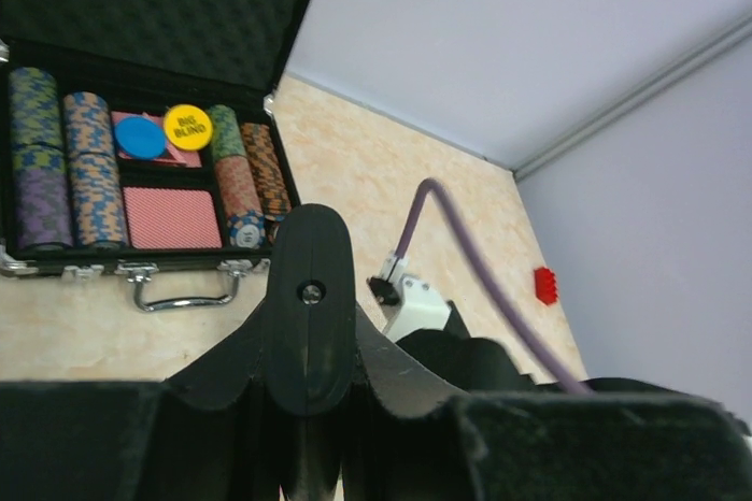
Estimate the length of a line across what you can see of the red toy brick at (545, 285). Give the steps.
True size ~ 7.0 cm
Edge pixels: (543, 266), (548, 305)
Size in the image = sqrt((548 - 543)**2 + (305 - 266)**2) = 39 px
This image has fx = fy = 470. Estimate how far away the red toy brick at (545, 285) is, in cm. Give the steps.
Depth = focal length * true size / size in the image = 470 * 7.0 / 39 = 84.4 cm
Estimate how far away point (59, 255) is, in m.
0.360
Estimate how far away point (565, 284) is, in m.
0.914
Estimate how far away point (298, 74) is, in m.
0.723
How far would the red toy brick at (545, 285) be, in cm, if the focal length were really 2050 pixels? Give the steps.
Depth = focal length * true size / size in the image = 2050 * 7.0 / 39 = 367.9 cm
